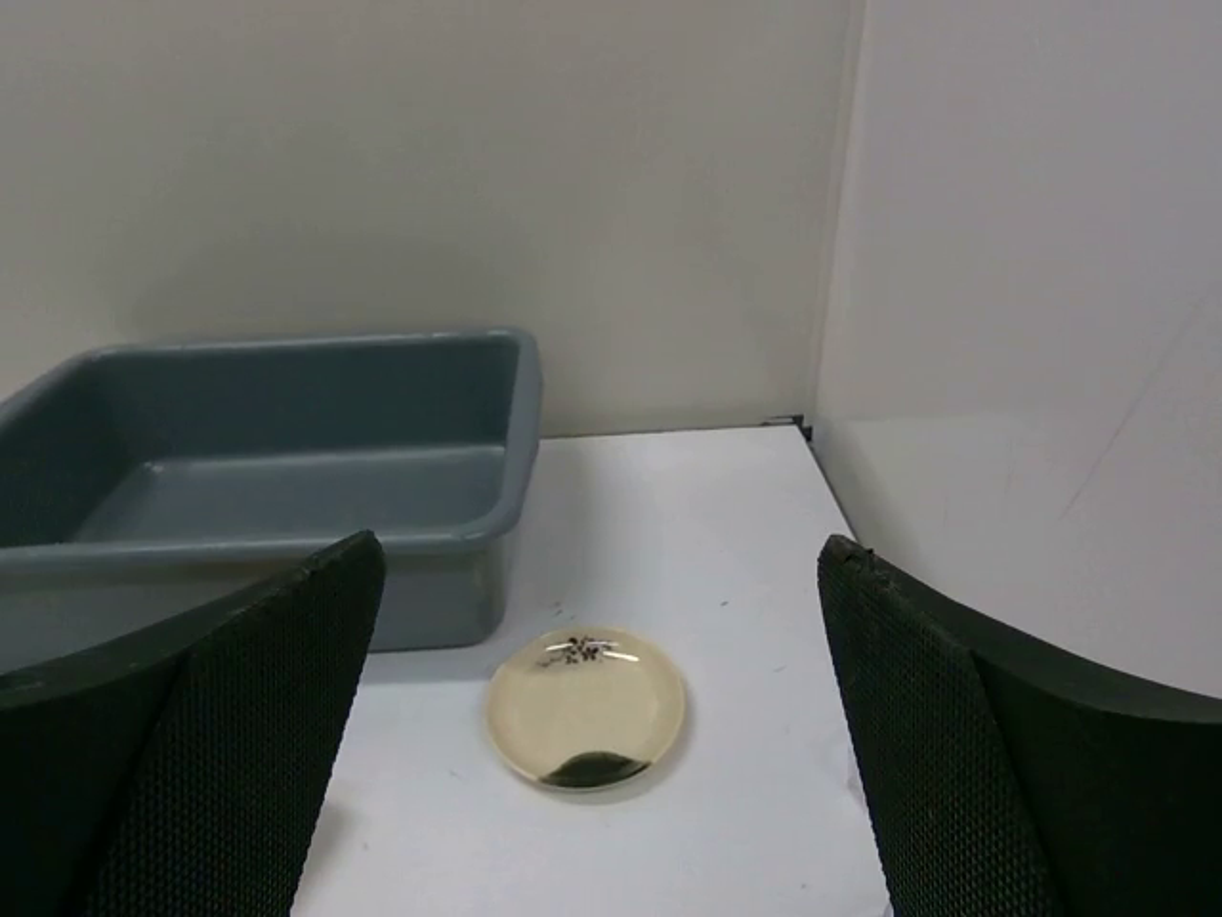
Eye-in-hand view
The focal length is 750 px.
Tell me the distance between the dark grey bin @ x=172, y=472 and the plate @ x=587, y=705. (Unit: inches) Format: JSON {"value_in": 23.4}
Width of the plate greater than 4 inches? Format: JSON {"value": true}
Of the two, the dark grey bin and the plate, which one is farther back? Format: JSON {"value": "dark grey bin"}
